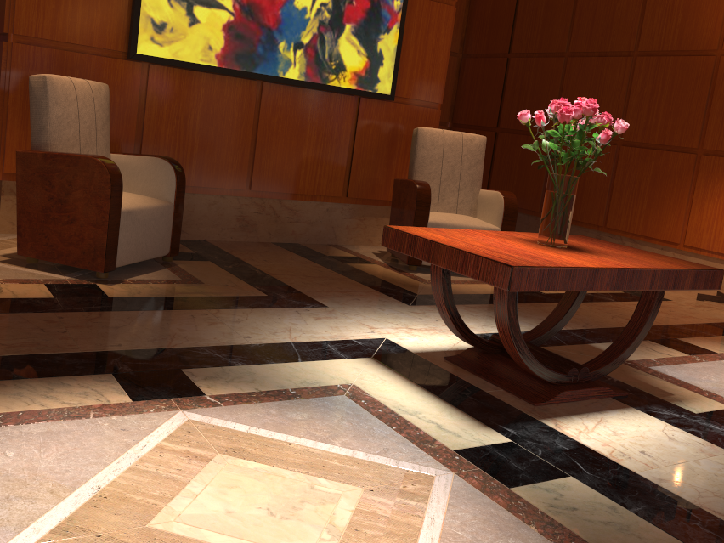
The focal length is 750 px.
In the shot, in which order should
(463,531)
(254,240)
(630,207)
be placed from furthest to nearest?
(630,207) → (254,240) → (463,531)

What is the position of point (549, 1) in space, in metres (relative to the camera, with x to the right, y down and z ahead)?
(1.90, -2.74, 7.55)

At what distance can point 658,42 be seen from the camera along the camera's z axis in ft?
21.4

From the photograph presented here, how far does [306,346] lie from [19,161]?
1807mm

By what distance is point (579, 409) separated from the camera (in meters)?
2.80

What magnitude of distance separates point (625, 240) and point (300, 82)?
3.46 m

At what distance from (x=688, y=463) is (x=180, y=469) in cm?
157

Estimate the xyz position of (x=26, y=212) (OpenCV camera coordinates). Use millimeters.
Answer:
(-1673, -296, 3698)

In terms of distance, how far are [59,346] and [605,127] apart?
2221 mm

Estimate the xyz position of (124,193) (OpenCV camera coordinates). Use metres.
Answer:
(-1.28, -0.42, 4.00)

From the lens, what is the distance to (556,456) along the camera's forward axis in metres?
2.34

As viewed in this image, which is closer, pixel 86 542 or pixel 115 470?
pixel 86 542

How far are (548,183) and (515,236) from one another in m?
0.30

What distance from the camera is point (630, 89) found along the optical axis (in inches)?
267

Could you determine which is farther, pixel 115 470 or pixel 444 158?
pixel 444 158

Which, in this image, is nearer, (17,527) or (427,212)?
(17,527)

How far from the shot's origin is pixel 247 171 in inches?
204

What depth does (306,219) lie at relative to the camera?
5.55 m

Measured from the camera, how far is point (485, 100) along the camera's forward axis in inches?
327

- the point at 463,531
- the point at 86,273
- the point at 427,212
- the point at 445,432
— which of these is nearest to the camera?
the point at 463,531

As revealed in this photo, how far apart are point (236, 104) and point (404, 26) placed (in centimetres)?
148

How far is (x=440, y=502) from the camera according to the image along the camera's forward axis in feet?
6.37

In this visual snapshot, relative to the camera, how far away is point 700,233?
622cm
